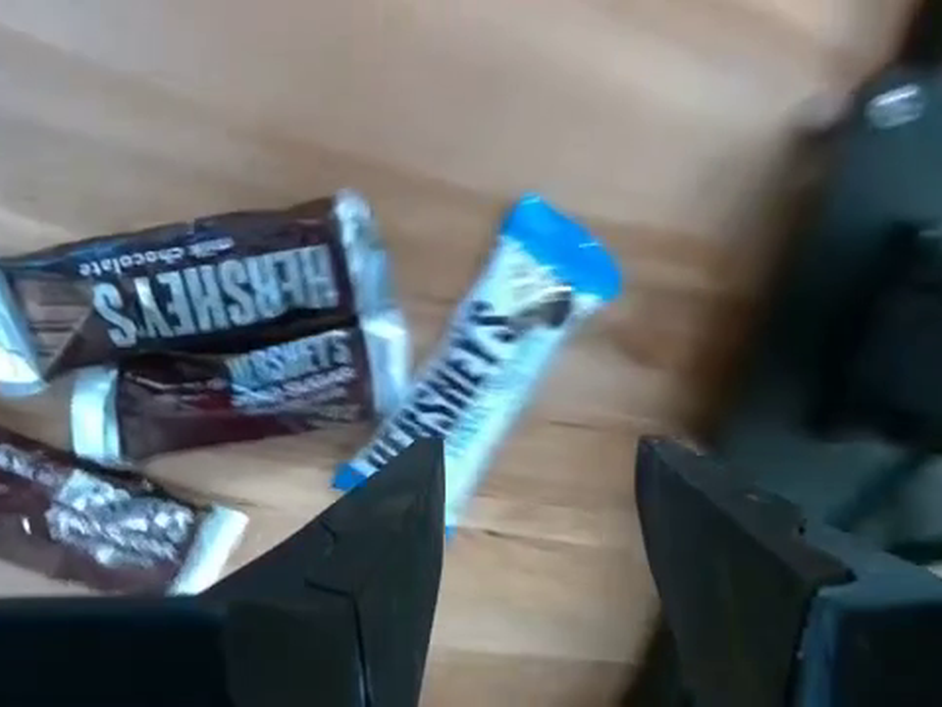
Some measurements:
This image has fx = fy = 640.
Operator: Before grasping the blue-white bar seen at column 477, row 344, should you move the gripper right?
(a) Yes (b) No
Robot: b
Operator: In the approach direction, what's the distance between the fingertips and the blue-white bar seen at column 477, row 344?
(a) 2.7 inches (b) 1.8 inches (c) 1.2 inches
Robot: a
